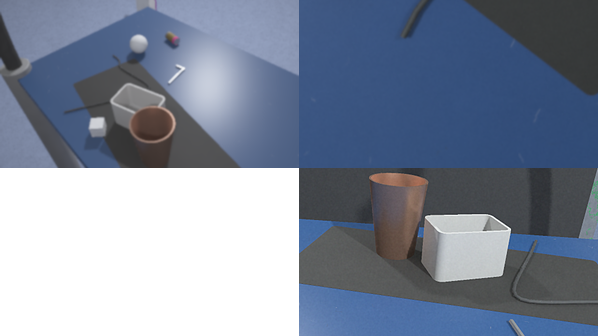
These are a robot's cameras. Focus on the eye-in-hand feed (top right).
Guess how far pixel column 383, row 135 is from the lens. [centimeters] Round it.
47 centimeters
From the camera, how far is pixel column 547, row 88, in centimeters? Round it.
46 centimeters
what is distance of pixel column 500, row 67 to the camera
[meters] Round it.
0.45 meters
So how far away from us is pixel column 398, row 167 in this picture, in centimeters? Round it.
48 centimeters
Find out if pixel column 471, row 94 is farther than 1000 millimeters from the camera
no
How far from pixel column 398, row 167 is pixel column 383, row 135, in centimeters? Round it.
3 centimeters
